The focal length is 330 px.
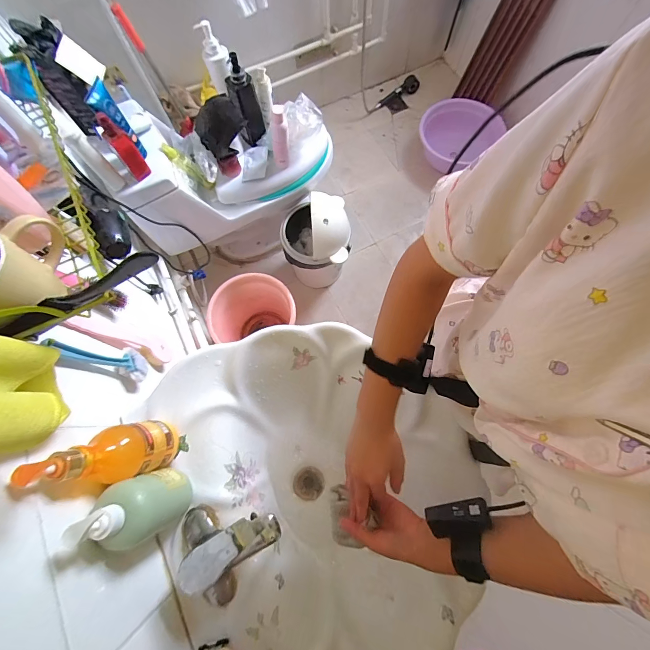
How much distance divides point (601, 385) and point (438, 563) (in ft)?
1.173

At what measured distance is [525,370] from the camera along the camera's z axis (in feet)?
0.793

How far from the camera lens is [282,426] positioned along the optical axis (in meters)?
0.664

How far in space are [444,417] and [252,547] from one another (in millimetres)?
348

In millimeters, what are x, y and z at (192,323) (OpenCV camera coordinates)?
(-453, -4, 1139)

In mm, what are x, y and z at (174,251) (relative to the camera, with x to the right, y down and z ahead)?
(-520, -254, 1151)

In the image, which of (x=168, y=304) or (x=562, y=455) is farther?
(x=168, y=304)

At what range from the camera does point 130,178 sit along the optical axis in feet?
3.018

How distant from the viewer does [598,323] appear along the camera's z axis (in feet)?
0.603

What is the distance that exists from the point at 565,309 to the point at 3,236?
0.487 meters

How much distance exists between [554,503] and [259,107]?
1.232m

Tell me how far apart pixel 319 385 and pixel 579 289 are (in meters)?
0.504

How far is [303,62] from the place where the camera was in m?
1.651

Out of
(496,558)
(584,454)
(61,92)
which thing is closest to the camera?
(584,454)

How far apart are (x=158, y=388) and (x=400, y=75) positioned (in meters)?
2.490

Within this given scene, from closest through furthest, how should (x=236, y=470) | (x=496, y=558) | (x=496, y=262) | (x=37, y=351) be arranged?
(x=496, y=262) < (x=37, y=351) < (x=496, y=558) < (x=236, y=470)

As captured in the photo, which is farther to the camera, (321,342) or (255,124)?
(255,124)

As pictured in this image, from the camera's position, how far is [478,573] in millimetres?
390

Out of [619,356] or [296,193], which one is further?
[296,193]

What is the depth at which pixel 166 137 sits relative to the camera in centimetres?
107.7

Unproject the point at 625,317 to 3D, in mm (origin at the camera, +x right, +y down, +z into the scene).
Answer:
(155, -4, 172)

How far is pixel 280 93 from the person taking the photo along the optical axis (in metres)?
1.791

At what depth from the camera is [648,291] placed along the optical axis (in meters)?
0.158
